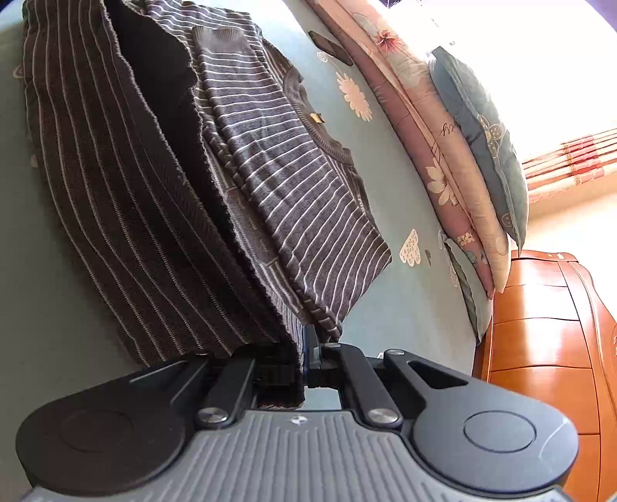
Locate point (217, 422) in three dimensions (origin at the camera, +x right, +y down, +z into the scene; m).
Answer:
(-0.017, 0.032, 0.051)

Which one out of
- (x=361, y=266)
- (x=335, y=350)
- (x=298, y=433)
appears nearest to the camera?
(x=298, y=433)

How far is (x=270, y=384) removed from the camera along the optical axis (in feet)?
0.300

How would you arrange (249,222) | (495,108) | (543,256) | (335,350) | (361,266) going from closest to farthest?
(335,350) < (249,222) < (361,266) < (495,108) < (543,256)

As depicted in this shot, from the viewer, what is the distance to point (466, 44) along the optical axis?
1.486 meters

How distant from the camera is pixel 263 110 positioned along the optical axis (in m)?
0.341

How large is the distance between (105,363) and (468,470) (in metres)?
0.216

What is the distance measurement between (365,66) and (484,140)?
0.417m

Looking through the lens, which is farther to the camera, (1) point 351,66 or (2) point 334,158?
(1) point 351,66

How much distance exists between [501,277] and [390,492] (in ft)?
3.339

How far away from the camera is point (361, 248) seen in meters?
0.414

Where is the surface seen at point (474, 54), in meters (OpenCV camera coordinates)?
(1.404, -1.673, 1.496)

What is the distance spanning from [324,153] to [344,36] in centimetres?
60.4

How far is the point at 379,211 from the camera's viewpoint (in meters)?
0.519

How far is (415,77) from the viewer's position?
2.143 ft

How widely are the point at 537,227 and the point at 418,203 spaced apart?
1791 millimetres

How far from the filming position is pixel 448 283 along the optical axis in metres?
0.736

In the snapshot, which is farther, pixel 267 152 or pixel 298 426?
pixel 267 152

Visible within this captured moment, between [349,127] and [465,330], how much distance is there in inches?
27.36

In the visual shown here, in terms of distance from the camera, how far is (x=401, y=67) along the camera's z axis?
2.145 ft

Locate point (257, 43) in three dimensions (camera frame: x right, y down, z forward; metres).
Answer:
(-0.067, -0.362, 0.364)

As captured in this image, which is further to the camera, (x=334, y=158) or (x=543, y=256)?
(x=543, y=256)

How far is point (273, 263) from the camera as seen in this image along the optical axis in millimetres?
302
